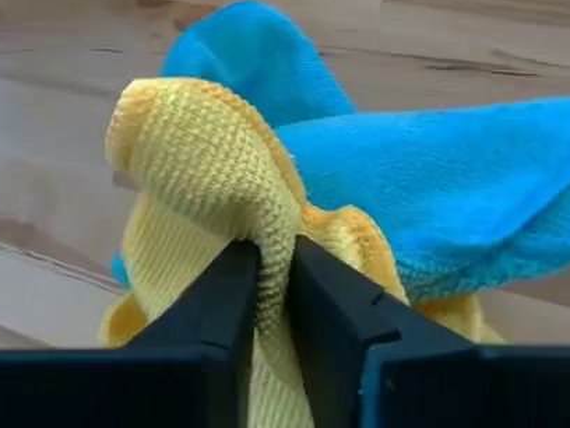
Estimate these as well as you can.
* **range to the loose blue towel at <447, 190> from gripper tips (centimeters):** 8.1
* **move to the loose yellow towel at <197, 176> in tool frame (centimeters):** 1.8 left, 2.0 up, 0.1 back
